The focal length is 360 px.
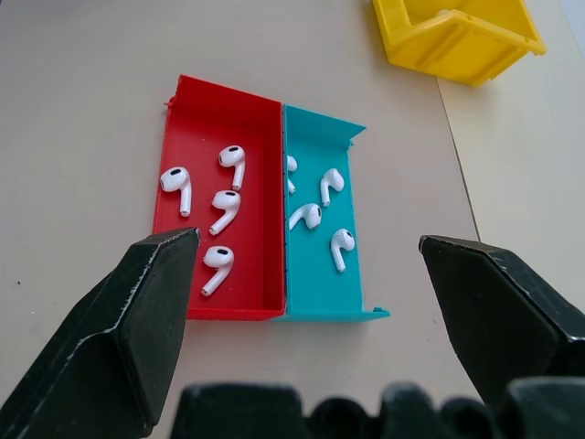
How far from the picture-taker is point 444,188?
1.124 feet

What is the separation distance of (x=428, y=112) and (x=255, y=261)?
0.258m

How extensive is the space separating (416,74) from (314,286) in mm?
279

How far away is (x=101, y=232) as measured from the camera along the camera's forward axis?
207mm

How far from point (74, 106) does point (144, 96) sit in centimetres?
4.5

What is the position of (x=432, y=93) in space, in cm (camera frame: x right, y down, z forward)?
(15.6, -13.6, 39.4)

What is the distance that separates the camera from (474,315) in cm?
7.9

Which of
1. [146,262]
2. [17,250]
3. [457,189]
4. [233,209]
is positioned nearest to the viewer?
[146,262]

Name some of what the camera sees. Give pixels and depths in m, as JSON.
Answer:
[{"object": "blue tray", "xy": [352, 273], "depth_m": 0.264}, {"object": "red tray", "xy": [262, 138], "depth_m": 0.274}]

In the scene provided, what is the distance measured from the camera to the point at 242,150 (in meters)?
0.264

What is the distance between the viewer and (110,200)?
216 millimetres

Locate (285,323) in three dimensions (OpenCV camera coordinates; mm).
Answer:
(-3, 67, 230)

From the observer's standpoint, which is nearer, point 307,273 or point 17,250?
point 17,250

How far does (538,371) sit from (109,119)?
0.252m

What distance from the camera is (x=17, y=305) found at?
0.178m

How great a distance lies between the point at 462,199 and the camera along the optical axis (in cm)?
34.7

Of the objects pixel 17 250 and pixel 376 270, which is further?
pixel 376 270

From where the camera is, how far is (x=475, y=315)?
7.8 centimetres
